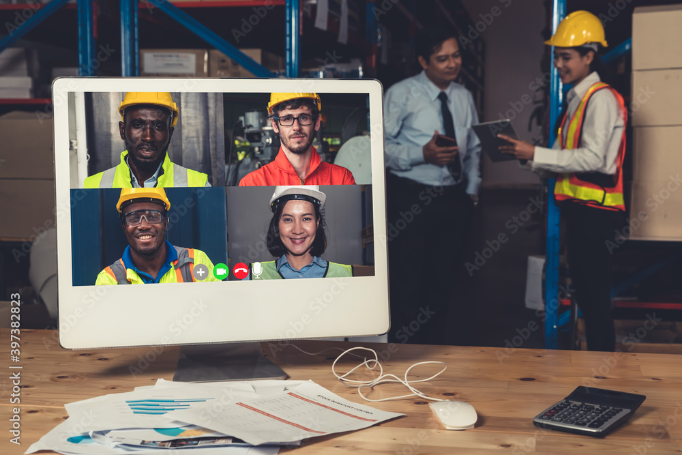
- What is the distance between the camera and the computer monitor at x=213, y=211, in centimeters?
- ~115.2 cm
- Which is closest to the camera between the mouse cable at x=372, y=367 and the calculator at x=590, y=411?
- the calculator
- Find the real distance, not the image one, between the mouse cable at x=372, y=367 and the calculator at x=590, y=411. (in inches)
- ~13.0 in
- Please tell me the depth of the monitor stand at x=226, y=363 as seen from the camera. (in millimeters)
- ~1213 mm
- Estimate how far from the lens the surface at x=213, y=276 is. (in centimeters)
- ~115.4 cm
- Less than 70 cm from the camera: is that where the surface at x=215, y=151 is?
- no
